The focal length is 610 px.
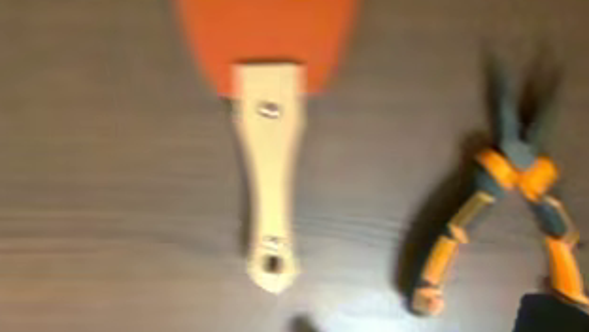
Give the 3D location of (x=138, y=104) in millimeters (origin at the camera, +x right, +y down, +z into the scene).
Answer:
(-88, -34, 337)

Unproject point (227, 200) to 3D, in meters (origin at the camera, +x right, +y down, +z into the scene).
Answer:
(-0.040, 0.020, 0.357)

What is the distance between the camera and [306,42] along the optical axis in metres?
0.329

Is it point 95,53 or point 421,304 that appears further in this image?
point 421,304

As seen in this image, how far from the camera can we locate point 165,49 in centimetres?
33.2

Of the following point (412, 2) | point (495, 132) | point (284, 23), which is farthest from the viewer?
point (495, 132)

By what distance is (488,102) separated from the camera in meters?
0.369

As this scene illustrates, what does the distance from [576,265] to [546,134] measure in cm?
7.6

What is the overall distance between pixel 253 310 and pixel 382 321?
7.8 centimetres

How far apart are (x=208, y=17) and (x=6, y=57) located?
0.116 meters

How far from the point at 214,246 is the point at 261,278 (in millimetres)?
33

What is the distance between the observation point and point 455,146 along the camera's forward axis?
37.2 cm

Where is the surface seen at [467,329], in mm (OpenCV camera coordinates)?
(102, 97, 400)

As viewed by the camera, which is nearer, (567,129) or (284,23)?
(284,23)

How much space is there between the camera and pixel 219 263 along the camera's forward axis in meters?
0.365

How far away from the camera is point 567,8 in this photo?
0.365 m

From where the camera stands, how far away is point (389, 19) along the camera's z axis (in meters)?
0.350

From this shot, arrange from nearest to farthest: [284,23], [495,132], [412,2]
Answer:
[284,23] < [412,2] < [495,132]

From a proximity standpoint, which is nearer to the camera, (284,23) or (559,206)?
(284,23)

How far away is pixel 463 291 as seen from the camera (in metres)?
0.393

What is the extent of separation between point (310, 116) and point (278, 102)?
29 mm

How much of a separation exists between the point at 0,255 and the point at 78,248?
0.045m

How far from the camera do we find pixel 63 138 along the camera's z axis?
1.096 ft
